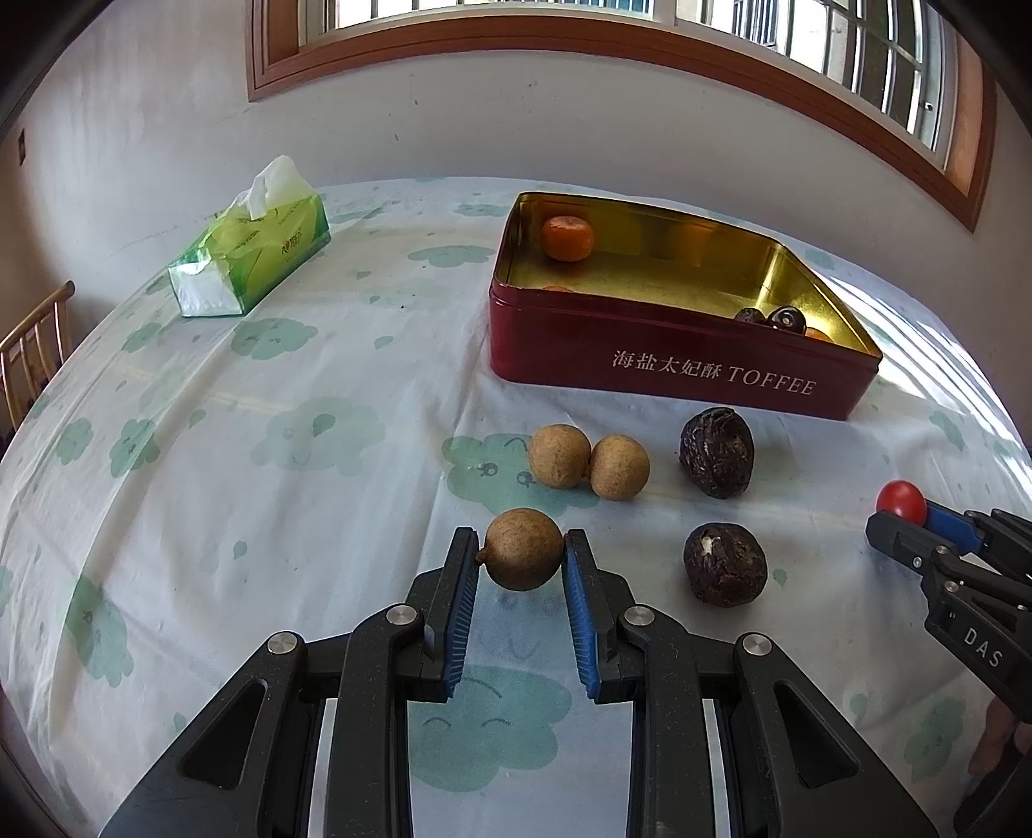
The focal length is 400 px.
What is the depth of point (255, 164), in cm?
54.7
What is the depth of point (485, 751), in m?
0.092
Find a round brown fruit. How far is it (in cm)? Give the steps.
Location: (521, 554)
Edge pixels: (492, 579), (551, 519)
Size in pixels = sqrt((551 - 492)^2 + (579 - 519)^2) = 84 px
Actual size ≈ 2.5 cm
Depth = focal length * actual size / size in pixels = 400 * 2.5 / 84 = 11.9 cm
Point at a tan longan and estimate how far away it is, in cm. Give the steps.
Location: (618, 467)
Edge pixels: (619, 435), (619, 500)
Size in pixels = 500 - 435 = 65 px
Actual size ≈ 2.4 cm
Depth = focal length * actual size / size in pixels = 400 * 2.4 / 65 = 14.8 cm
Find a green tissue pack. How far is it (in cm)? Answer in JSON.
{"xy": [274, 228], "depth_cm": 24.7}
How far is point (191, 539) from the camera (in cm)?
12.6
